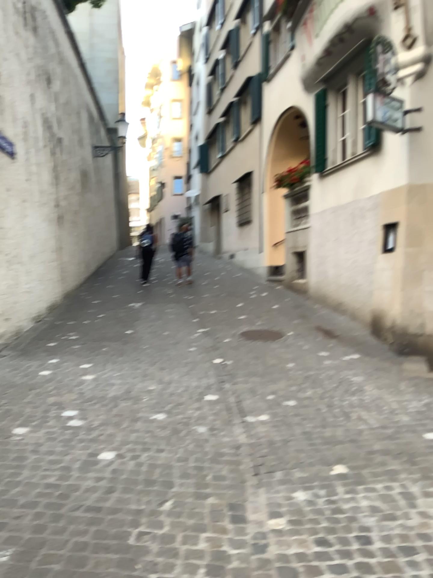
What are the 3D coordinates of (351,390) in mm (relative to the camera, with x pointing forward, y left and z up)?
(4855, -1386, -1097)

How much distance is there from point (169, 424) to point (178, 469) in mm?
837

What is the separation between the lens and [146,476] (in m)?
2.90

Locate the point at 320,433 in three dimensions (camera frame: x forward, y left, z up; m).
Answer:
(3.70, -0.81, -1.17)

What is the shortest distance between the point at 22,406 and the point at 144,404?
3.37 ft

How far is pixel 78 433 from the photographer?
351 cm

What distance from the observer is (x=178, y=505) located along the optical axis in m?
2.59

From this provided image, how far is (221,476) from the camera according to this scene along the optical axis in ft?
9.71

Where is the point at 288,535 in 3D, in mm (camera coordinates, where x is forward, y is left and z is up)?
(2346, -359, -1240)

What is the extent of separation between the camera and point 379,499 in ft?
8.81

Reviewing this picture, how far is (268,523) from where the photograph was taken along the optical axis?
2441 millimetres

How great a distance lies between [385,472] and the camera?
302cm

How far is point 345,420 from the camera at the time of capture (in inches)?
157

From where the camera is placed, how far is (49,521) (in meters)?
2.36
